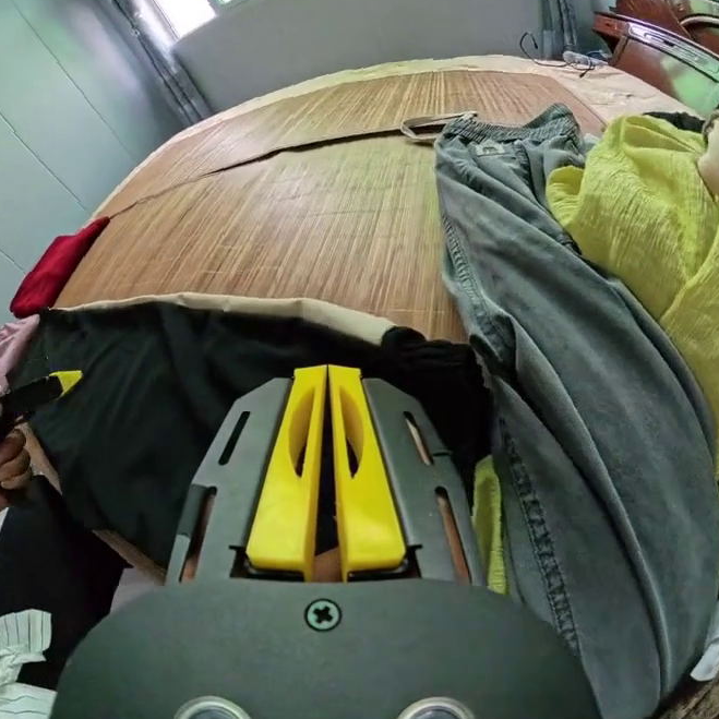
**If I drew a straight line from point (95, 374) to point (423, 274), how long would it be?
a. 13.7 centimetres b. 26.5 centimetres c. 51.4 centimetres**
c

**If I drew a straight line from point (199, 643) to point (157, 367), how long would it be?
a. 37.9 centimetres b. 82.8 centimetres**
a

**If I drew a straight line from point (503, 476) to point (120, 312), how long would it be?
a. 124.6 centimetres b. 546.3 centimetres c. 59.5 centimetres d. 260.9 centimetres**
c

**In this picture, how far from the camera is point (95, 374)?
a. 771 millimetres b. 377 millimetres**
b

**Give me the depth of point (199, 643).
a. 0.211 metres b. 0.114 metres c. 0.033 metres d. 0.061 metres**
c

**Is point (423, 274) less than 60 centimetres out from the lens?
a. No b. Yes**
b

